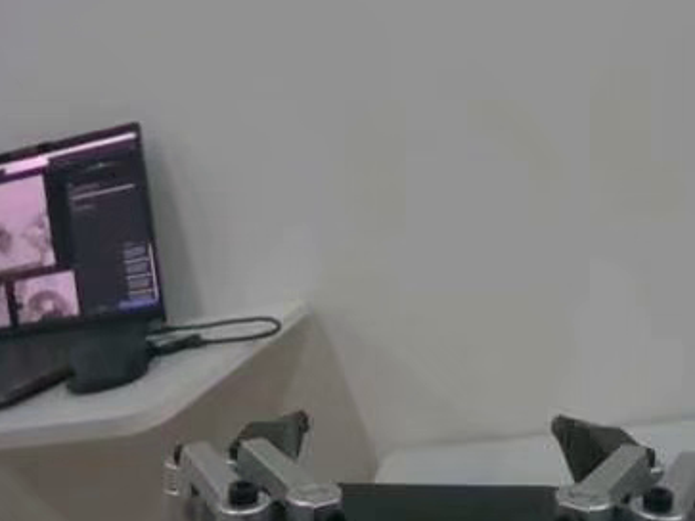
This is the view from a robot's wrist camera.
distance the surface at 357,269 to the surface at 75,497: 54.8 centimeters
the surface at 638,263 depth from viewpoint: 67.2 centimeters
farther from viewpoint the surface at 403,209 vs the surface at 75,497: The surface at 75,497
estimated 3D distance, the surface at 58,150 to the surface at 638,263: 73.6 centimeters
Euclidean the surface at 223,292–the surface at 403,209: 26.1 centimeters
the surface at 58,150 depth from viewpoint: 86.2 centimeters
